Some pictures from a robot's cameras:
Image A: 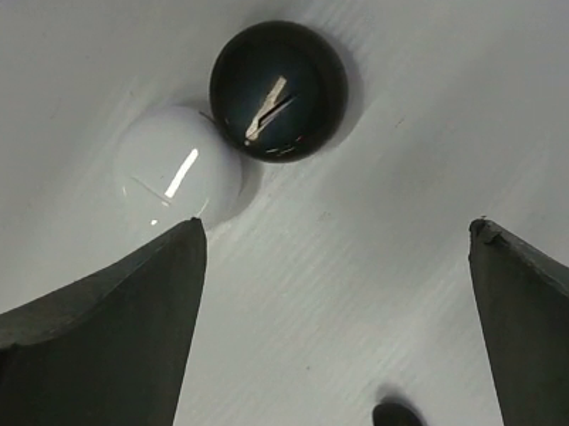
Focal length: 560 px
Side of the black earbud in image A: right.
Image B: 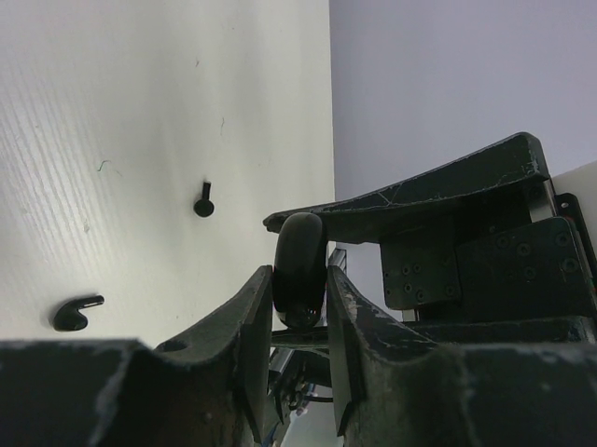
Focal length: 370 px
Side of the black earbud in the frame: left.
